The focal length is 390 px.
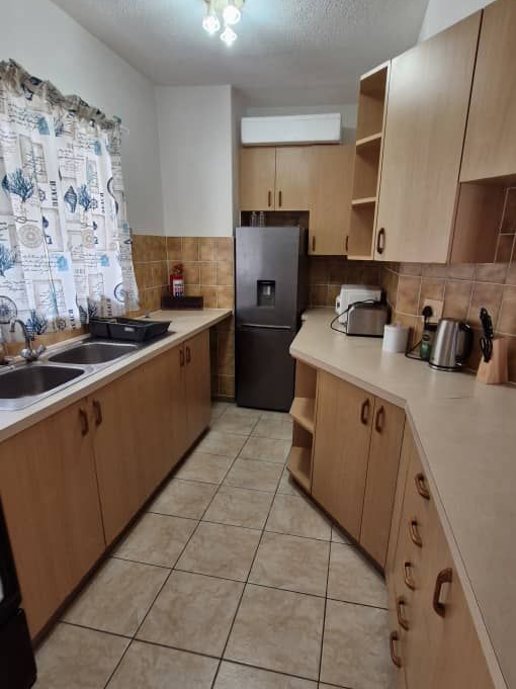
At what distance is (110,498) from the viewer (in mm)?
1704

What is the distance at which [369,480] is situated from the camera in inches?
62.7

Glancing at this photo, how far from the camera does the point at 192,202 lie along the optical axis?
10.7 ft

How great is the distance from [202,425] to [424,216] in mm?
1984

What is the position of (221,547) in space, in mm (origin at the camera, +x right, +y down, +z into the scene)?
(-174, 975, 1790)

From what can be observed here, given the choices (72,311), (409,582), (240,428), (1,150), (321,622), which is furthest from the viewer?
(240,428)

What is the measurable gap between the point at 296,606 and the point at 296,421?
0.95 m

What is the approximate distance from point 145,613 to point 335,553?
2.81 ft

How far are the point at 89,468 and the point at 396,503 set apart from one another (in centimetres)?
122

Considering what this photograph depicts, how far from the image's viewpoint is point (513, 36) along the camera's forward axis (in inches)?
49.4

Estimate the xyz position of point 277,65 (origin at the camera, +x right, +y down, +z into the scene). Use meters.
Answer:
(0.14, -1.85, 2.73)

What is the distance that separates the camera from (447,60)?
4.86ft

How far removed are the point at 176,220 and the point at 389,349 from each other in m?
2.16

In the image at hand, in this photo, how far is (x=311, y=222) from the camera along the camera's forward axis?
10.7 ft

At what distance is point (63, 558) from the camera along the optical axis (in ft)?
4.61

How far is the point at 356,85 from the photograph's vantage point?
10.0 ft

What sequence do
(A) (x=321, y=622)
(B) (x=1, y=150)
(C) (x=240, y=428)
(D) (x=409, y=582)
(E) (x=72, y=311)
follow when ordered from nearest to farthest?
1. (D) (x=409, y=582)
2. (A) (x=321, y=622)
3. (B) (x=1, y=150)
4. (E) (x=72, y=311)
5. (C) (x=240, y=428)

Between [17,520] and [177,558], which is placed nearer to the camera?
[17,520]

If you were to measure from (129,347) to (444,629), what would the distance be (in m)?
1.83

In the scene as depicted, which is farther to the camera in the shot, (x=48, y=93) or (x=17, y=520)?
(x=48, y=93)

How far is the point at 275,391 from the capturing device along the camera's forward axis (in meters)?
3.26

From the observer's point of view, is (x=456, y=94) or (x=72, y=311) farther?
(x=72, y=311)

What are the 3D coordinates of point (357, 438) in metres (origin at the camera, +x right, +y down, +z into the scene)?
(0.43, 0.42, 1.65)
